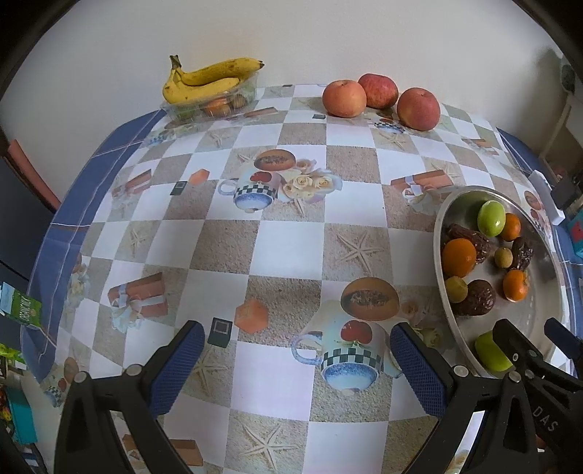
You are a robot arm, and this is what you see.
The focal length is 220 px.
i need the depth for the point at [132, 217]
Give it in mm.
254 mm
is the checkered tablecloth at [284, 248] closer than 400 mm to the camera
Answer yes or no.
Yes
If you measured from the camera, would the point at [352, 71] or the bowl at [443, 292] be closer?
The bowl at [443, 292]
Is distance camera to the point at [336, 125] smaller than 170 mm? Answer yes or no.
No
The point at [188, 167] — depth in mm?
282 mm
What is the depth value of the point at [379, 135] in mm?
278 mm
